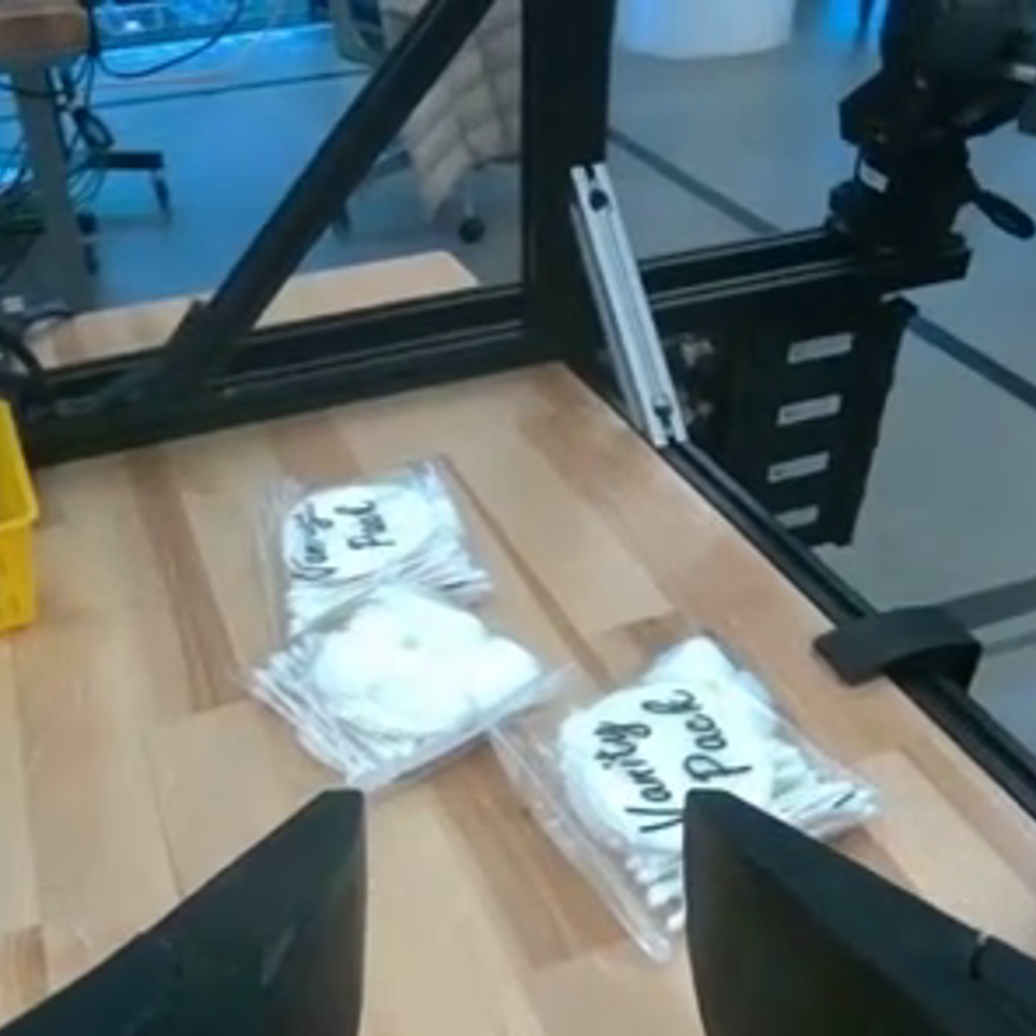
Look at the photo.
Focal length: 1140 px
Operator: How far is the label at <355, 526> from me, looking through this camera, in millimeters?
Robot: ~481 mm
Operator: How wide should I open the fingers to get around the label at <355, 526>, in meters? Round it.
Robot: ~0.06 m
